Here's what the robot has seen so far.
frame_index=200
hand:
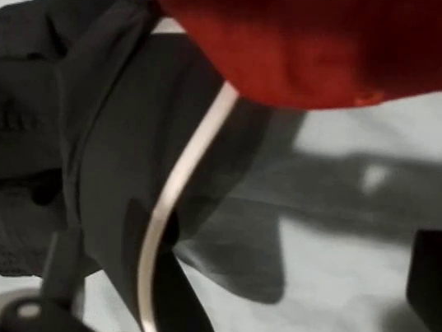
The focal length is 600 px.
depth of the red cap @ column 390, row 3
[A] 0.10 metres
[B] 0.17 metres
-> B
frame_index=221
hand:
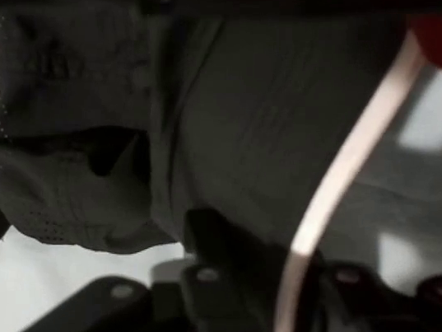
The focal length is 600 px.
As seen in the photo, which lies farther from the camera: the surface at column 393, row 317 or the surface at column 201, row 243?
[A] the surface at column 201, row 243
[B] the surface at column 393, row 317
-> A
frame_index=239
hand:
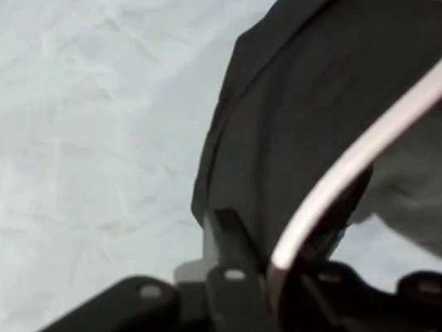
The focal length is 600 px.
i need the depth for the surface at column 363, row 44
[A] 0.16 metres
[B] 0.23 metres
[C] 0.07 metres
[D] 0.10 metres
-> A
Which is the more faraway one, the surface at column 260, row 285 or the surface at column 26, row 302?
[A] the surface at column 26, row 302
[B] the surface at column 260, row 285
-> A
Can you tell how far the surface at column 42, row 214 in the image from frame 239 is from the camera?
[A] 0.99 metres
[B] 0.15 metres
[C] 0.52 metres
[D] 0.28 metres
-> C
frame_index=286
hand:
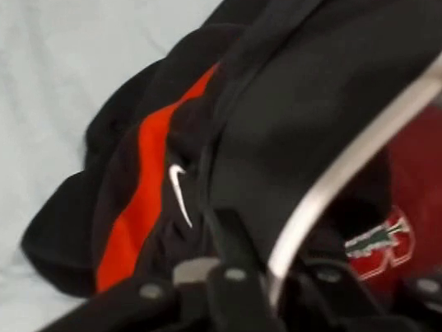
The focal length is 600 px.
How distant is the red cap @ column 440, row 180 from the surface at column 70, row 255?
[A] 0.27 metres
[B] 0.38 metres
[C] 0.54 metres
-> A
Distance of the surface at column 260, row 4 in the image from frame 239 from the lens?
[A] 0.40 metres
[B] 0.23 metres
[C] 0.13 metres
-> A
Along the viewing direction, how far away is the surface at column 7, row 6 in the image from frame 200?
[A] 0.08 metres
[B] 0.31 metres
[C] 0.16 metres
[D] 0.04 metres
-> B
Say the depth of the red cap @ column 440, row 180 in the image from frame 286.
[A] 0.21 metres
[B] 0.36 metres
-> B
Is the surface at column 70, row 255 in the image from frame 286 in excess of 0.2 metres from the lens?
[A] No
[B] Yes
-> B
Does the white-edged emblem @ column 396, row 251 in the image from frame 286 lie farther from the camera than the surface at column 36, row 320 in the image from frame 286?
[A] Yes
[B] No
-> B
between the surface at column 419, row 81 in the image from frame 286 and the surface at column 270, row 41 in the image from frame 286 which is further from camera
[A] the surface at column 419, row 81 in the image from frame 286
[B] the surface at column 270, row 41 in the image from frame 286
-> B
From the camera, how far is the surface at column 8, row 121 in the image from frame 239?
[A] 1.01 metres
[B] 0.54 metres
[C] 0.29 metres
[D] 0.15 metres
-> B
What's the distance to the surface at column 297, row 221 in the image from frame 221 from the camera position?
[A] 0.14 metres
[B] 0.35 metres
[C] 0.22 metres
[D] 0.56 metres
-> A
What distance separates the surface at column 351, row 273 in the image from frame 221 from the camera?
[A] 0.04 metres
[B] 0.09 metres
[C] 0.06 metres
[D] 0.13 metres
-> D
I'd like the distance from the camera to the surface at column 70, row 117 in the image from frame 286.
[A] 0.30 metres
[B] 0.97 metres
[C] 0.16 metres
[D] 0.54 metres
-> D
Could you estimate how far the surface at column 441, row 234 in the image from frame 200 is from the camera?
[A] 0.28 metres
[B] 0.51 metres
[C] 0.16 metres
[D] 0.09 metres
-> C
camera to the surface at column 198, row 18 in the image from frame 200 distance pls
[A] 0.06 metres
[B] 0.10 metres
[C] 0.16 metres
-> C
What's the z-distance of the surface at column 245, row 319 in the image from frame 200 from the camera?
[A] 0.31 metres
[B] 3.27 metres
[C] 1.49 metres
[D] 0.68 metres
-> A
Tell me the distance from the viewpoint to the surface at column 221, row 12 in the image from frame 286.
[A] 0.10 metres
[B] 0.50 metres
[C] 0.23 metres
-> B
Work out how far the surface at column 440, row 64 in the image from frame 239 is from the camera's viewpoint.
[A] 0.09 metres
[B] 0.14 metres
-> B
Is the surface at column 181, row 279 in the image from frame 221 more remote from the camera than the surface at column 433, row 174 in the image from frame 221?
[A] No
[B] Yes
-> A
